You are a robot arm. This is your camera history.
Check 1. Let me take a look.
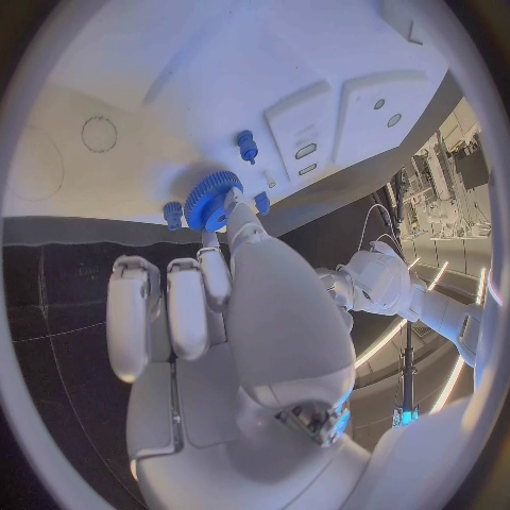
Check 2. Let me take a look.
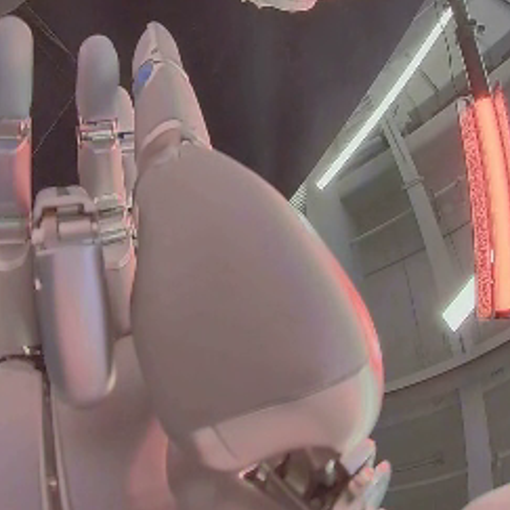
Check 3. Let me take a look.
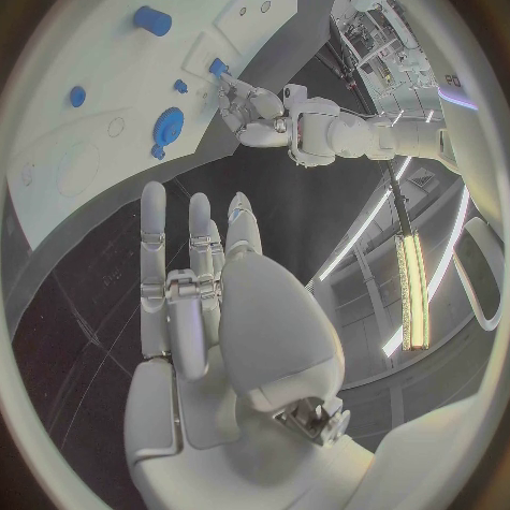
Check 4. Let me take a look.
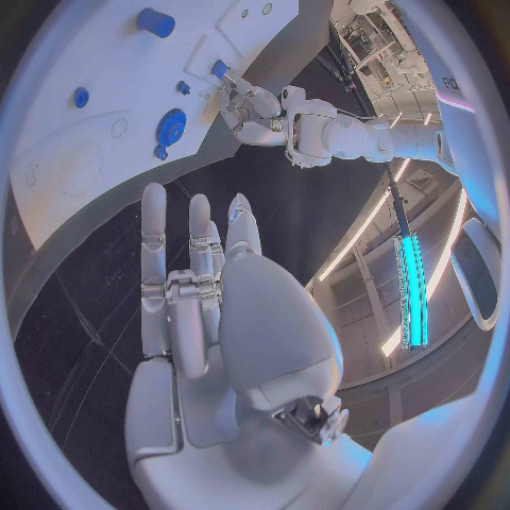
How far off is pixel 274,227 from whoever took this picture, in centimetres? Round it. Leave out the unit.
121
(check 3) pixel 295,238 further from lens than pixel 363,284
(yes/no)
No
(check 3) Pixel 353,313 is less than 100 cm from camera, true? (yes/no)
No
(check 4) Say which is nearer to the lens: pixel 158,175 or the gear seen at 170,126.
gear seen at 170,126
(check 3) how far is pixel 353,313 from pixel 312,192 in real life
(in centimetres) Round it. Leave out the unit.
237
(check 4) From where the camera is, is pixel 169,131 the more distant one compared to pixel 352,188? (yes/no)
No
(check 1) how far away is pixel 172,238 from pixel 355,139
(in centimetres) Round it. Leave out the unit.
31
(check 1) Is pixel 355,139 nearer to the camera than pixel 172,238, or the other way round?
pixel 355,139
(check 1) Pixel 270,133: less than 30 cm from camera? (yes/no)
Yes
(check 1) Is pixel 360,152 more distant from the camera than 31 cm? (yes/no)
No
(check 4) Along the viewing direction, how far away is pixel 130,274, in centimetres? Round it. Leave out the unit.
57
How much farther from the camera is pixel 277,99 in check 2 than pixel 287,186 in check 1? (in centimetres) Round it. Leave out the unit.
101
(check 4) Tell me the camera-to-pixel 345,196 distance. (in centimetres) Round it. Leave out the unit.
110
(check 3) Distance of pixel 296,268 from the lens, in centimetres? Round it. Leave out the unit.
141
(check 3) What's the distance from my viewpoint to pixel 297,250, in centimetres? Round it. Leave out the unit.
133
